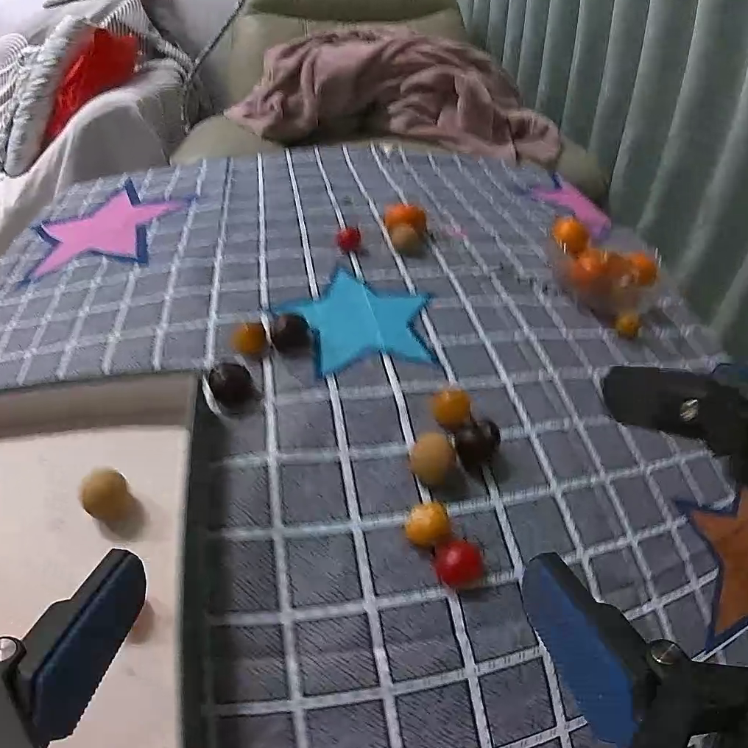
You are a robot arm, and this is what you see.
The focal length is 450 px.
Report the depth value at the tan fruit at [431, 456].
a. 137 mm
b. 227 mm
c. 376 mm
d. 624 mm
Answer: b
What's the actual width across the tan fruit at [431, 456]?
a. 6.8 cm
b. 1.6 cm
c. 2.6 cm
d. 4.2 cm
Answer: c
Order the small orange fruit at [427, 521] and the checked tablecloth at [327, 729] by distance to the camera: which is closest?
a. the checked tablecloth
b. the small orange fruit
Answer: a
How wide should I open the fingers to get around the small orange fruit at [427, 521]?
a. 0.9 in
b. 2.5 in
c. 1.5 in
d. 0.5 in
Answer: a
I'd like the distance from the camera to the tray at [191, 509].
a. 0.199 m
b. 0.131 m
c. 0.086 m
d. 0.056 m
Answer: a
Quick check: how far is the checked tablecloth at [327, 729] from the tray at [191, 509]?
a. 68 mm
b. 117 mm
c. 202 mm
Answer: b
